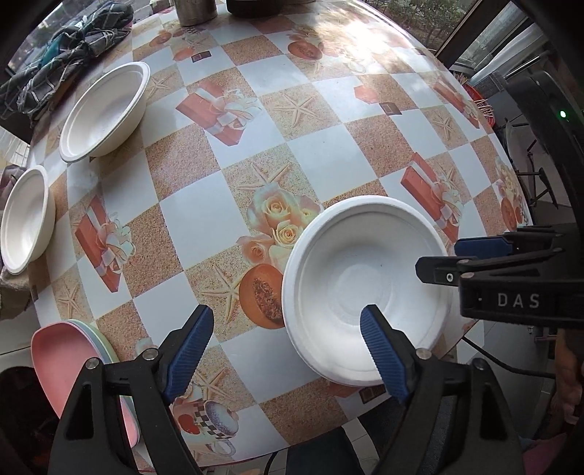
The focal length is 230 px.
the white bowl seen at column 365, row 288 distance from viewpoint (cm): 17
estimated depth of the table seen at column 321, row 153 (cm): 19
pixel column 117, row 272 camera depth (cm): 16
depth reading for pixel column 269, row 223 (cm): 18
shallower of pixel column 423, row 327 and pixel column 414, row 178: pixel column 423, row 327
